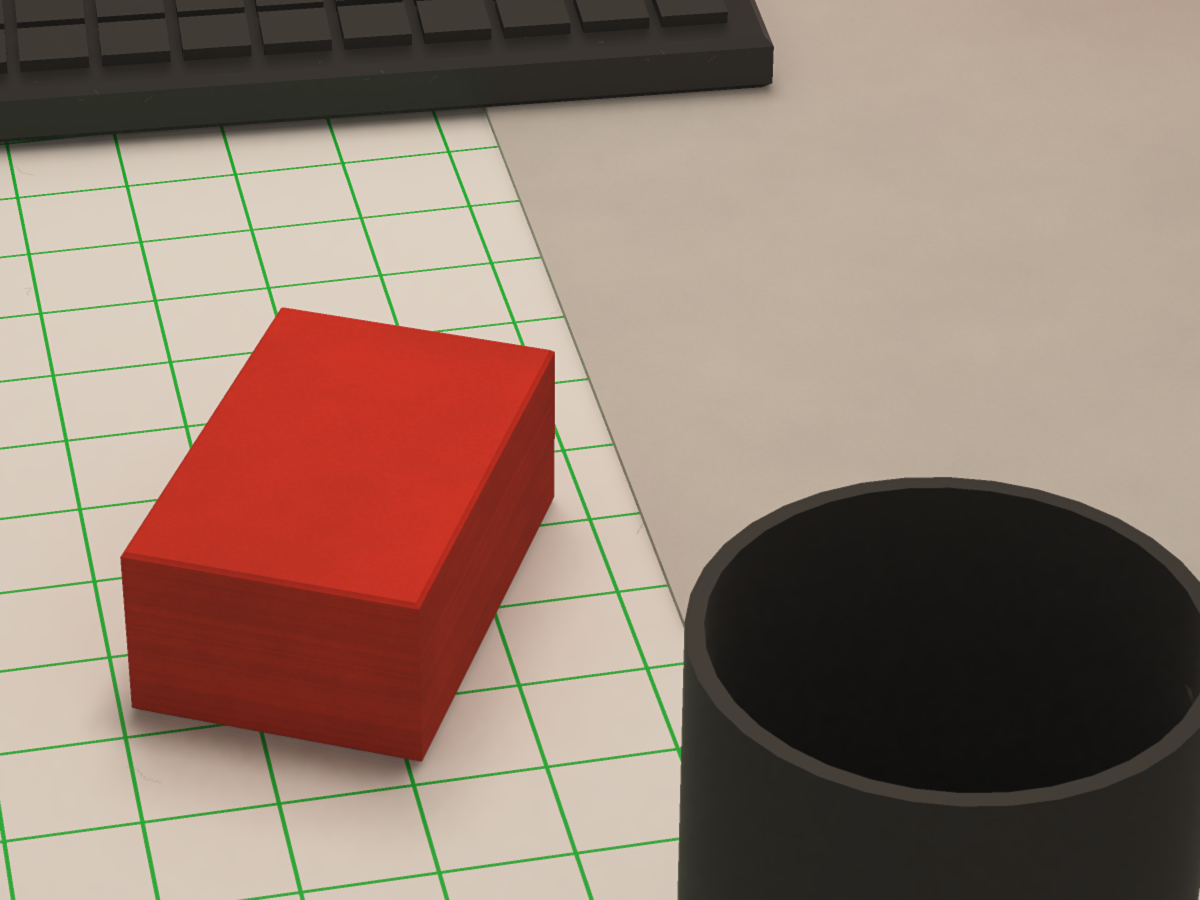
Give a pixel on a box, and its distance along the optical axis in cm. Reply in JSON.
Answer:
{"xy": [342, 533], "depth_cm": 72.0}

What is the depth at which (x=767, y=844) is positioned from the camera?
0.58 meters

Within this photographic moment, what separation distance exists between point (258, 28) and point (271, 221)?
0.07 metres

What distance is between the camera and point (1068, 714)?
0.64m

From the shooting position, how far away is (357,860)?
0.70 metres

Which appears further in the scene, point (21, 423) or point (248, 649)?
point (21, 423)

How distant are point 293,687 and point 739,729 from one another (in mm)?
164

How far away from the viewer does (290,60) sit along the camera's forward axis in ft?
2.99

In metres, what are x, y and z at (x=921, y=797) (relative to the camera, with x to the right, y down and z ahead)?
(0.047, 0.050, 0.563)

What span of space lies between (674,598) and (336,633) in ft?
0.27

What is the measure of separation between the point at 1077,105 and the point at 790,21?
0.08m

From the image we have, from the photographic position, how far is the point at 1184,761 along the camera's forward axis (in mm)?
577

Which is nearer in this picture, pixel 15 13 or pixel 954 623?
pixel 954 623

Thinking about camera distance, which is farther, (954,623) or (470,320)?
(470,320)

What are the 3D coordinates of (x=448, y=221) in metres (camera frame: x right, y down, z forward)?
(-0.034, -0.052, 0.883)

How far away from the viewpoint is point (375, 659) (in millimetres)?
712

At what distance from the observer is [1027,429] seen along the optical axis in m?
0.81

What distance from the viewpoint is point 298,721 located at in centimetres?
72.5
